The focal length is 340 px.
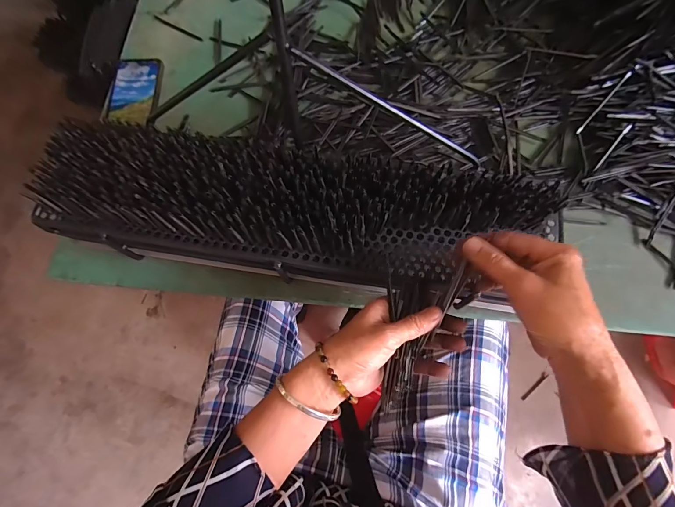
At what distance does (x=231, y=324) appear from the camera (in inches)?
20.17

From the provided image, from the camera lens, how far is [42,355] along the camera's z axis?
42.06 inches

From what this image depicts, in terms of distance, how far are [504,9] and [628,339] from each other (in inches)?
38.33

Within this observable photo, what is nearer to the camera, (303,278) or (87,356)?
(303,278)

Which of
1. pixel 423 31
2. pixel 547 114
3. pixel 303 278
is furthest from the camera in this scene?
pixel 423 31

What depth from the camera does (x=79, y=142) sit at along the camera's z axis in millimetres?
388

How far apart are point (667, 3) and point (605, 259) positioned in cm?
35.3

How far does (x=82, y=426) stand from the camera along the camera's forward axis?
1016 millimetres

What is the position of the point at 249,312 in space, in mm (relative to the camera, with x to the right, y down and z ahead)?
(-136, 90, 521)

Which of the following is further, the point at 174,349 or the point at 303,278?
the point at 174,349

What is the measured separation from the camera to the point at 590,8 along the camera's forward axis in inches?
21.67

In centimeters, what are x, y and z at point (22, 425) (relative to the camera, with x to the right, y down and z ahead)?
(-96.2, 52.6, 103.1)

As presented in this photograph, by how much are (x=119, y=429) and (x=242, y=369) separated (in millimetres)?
817

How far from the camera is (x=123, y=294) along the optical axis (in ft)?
3.55

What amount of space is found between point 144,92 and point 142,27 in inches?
5.88

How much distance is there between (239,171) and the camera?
1.203 ft

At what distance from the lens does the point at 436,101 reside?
526mm

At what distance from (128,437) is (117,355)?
24.1 cm

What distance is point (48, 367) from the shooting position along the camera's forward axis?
1.05 metres

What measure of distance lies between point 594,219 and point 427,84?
1.018 ft

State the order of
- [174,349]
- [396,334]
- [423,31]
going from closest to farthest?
1. [396,334]
2. [423,31]
3. [174,349]

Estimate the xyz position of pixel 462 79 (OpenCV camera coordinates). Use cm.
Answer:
(20.1, -28.0, 54.3)

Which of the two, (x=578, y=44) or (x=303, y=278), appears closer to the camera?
(x=303, y=278)
